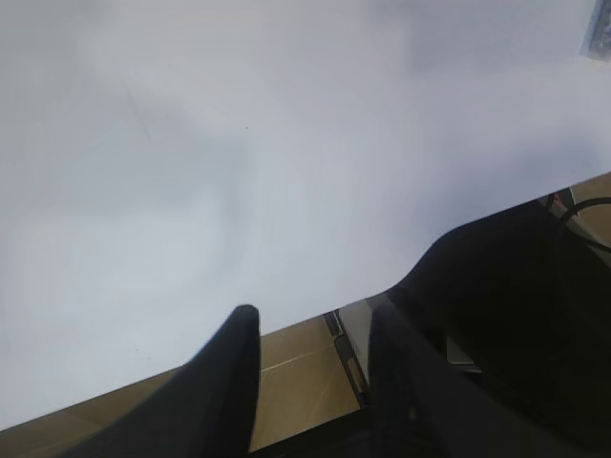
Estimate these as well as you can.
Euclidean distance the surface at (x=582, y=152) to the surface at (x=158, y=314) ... 28.6 centimetres
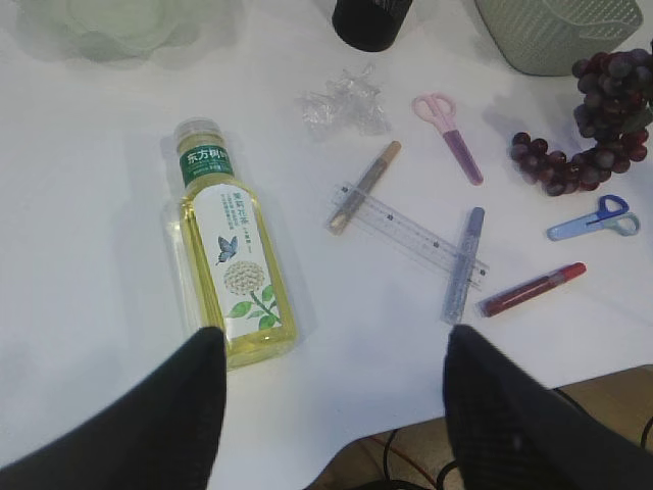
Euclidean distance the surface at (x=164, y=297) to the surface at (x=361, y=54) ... 35.8 centimetres
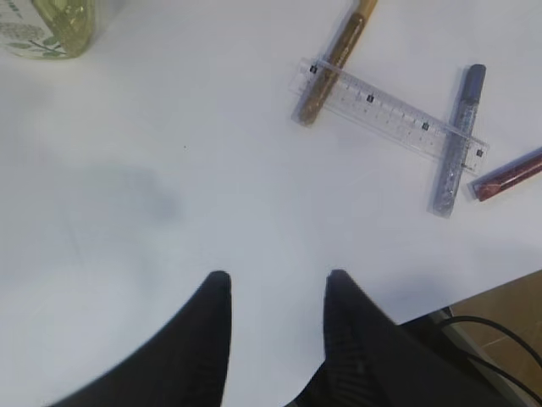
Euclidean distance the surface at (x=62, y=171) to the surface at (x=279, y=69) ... 17.8 centimetres
